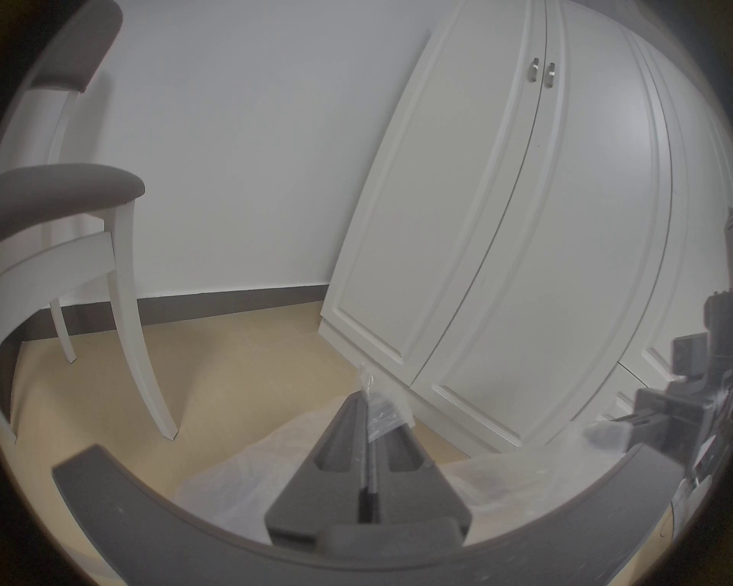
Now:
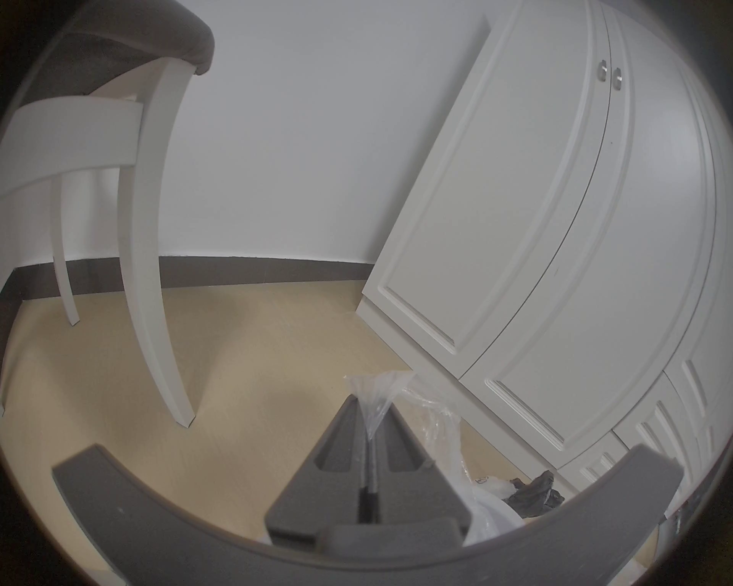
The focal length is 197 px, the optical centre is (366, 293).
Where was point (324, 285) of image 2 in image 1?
[289, 309]
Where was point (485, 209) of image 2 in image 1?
[414, 231]
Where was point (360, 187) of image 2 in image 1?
[311, 217]
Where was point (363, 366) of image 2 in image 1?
[322, 381]
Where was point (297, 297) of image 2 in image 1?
[262, 324]
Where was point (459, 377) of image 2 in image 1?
[410, 384]
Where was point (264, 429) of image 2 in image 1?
[233, 438]
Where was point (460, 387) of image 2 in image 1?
[412, 393]
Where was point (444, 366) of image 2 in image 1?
[396, 375]
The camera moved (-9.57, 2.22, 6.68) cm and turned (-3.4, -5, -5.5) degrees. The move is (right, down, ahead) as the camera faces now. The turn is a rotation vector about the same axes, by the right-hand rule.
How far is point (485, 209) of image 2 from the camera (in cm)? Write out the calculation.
Match in image 1: (414, 231)
Lens distortion: too large to triangulate
Estimated depth ≈ 39.7 cm
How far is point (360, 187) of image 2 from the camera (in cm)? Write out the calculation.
Match in image 1: (311, 217)
Lens distortion: too large to triangulate
Estimated depth ≈ 65.1 cm
